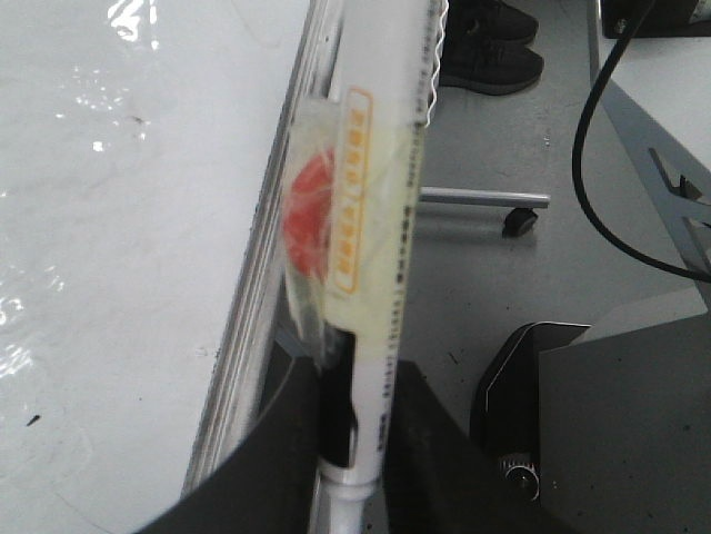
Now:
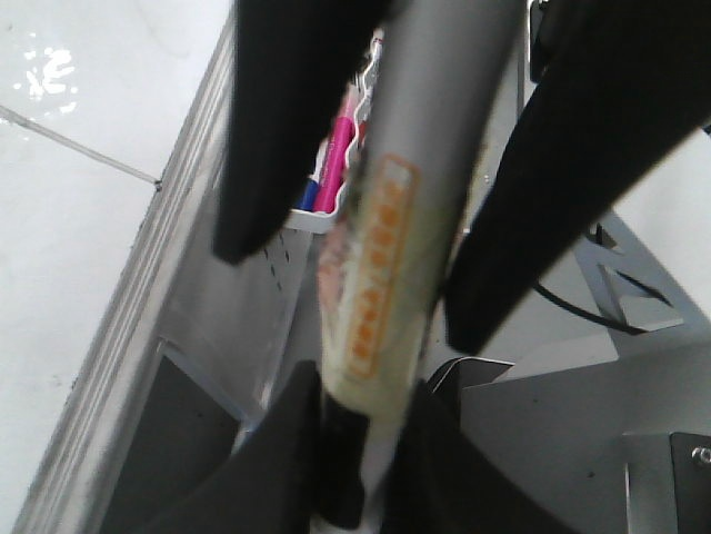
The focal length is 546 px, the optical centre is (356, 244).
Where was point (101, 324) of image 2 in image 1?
[234, 300]
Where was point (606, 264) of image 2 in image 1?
[690, 216]
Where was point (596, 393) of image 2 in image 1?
[684, 347]
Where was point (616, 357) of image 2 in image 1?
[704, 310]
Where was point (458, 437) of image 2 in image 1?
on the gripper
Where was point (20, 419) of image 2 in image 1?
[178, 386]
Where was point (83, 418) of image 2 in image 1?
[230, 383]
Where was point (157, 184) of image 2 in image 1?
[265, 171]
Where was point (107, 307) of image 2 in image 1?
[236, 285]
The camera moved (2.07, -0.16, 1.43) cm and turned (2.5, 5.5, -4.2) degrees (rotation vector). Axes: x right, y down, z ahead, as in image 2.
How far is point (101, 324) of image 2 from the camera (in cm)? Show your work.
In image 1: (234, 300)
Lens distortion: small
With the camera's turn undone = (234, 300) rotated by (-2.5, -5.5, 4.2) degrees = (172, 315)
Disparity in x = 172 - 101 = 71 px
Pixels from centre = 172 - 356 = -184 px
Depth = (focal length * move right - pixels from centre * move ahead) / disparity = (546 * 2.07 - (-184) * 1.43) / 71 = (1130.22 - (-263.12)) / 71 = 1393.34 / 71 = 19.6 cm
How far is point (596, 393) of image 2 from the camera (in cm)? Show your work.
In image 1: (684, 347)
Lens distortion: small
With the camera's turn undone = (684, 347) rotated by (-2.5, -5.5, 4.2) degrees = (610, 387)
Disparity in x = 610 - 596 = 14 px
Pixels from centre = 610 - 356 = 254 px
Depth = (focal length * move right - pixels from centre * move ahead) / disparity = (546 * 2.07 - 254 * 1.43) / 14 = (1130.22 - 363.22) / 14 = 767 / 14 = 54.8 cm
